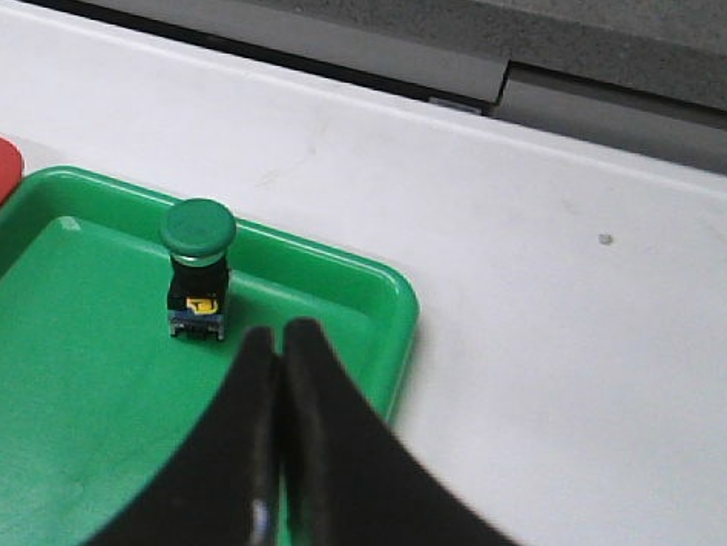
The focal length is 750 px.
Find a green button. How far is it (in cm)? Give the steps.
Position in the image: (198, 224)
Opposite edges: (161, 228), (235, 228)
Size in pixels = 235 - 161 = 74 px
Actual size ≈ 3.6 cm
Depth = focal length * actual size / size in pixels = 750 * 3.6 / 74 = 36.5 cm
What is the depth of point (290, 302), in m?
0.439
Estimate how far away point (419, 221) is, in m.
0.489
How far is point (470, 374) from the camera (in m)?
0.410
